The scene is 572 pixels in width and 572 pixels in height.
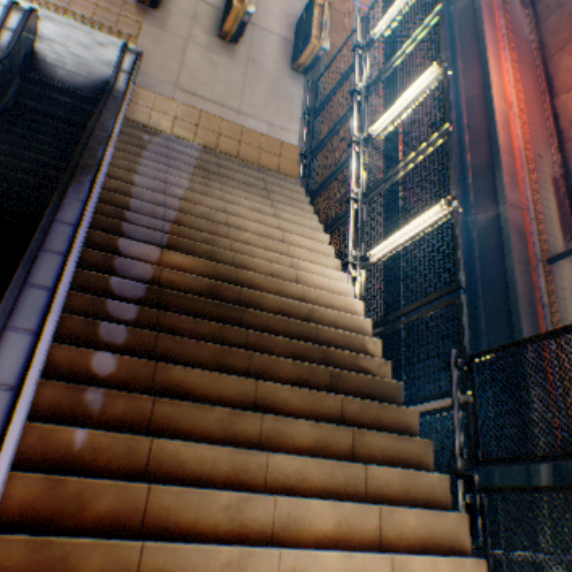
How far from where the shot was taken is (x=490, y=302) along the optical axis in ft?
48.2

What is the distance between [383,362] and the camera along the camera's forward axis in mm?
6786

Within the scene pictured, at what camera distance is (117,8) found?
37.5 ft

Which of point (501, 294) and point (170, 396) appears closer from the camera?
point (170, 396)

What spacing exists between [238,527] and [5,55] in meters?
8.25

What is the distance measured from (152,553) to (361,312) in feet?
15.6

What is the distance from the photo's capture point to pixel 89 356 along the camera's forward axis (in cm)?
482

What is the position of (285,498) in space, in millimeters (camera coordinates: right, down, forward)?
(8, 1724, 4411)

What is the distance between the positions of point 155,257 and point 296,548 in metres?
3.92

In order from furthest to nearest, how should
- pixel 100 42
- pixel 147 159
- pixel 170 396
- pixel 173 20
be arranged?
1. pixel 173 20
2. pixel 100 42
3. pixel 147 159
4. pixel 170 396

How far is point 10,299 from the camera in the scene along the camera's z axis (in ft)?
13.2

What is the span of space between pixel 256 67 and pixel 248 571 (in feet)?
37.9

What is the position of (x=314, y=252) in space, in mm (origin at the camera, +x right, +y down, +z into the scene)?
(500, -594, 8732)

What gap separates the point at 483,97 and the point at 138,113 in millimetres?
12396

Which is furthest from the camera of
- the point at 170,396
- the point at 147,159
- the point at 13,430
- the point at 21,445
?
the point at 147,159

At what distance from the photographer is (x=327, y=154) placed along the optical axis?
12.7 meters

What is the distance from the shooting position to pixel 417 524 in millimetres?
4838

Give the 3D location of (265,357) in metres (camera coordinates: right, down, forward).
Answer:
(-0.21, 0.77, 5.84)

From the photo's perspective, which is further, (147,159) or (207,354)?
(147,159)

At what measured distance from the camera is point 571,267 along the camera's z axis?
609 inches

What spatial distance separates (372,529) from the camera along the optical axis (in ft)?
15.2

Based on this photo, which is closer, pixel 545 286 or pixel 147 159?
pixel 147 159

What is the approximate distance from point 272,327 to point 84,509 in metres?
3.18
